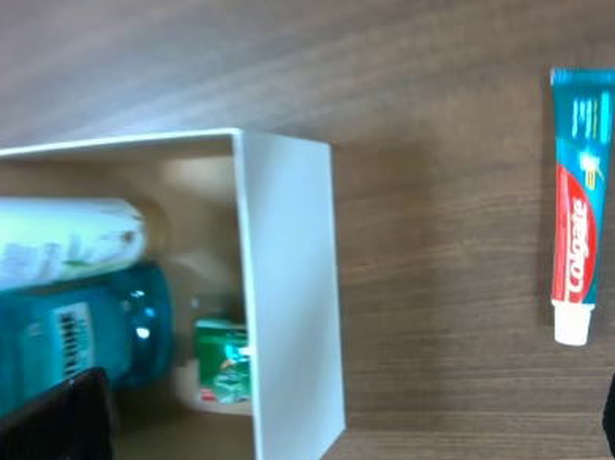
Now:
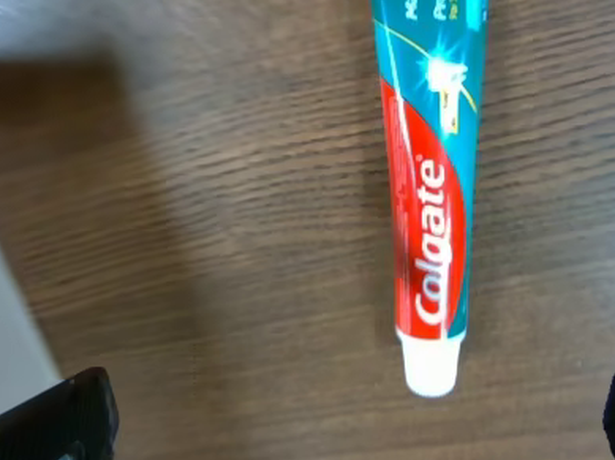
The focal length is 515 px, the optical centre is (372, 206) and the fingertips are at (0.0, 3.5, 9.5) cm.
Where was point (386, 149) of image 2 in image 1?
[555, 197]
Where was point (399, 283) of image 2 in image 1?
[556, 266]
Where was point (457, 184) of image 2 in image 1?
[592, 214]
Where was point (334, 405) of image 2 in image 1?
[504, 365]
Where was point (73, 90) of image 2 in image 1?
[399, 162]
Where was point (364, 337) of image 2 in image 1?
[529, 318]
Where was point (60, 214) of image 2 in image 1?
[373, 224]
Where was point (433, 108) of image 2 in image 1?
[582, 177]
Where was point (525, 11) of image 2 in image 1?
out of view
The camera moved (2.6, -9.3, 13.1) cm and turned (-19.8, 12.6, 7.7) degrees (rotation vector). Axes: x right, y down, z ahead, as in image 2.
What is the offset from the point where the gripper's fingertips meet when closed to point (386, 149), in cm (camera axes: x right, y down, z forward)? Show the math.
In image 1: (555, 197)
Lens distortion: small
Without the rotation = (555, 197) rotated by (19.8, -12.6, -7.7) degrees = (428, -2)
Parallax in y = -2 - 149 = -151 px
Pixels from centre = -2 - 206 = -208 px
Depth = (focal length × move down - pixels from centre × move ahead) / parallax = (515 × (-9.3) - (-208) × 13.1) / (-151) = (-4789.5 - (-2724.8)) / (-151) = -2064.7 / (-151) = 13.7 cm
Right of the camera = (x - centre x) × depth / focal length = (386 - 372) × 13.7 / 515 = 0.4 cm
Down from the camera = (y - centre y) × depth / focal length = (149 - 206) × 13.7 / 515 = -1.5 cm
Offset = (right, down, depth) - fingertips = (0.4, -1.5, 13.7) - (0.0, 3.5, 9.5) = (0.4, -5.0, 4.2) cm
Would closing now pinch that exact spot? no
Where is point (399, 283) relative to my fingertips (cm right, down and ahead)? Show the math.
In image 1: (556, 266)
Lens distortion: small
Without the rotation = (556, 266) rotated by (19.8, -12.6, -7.7) degrees = (432, 70)
Parallax in y = 70 - 283 = -213 px
Pixels from centre = 70 - 206 = -136 px
Depth = (focal length × move down - pixels from centre × move ahead) / parallax = (515 × (-9.3) - (-136) × 13.1) / (-213) = (-4789.5 - (-1781.6)) / (-213) = -3007.9 / (-213) = 14.1 cm
Right of the camera = (x - centre x) × depth / focal length = (399 - 372) × 14.1 / 515 = 0.7 cm
Down from the camera = (y - centre y) × depth / focal length = (283 - 206) × 14.1 / 515 = 2.1 cm
Offset = (right, down, depth) - fingertips = (0.7, 2.1, 14.1) - (0.0, 3.5, 9.5) = (0.7, -1.4, 4.6) cm
Would closing now pinch that exact spot? no
